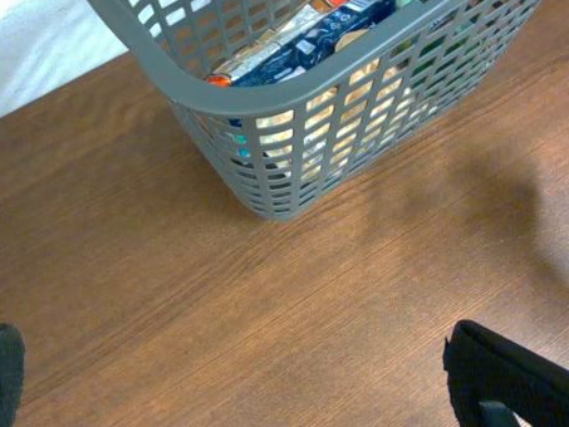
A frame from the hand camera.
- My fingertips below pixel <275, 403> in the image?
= no
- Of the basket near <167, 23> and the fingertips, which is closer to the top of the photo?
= the basket near <167, 23>
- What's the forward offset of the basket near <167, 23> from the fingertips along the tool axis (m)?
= 0.434
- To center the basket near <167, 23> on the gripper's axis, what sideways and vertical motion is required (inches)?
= left by 3.6; up by 2.0
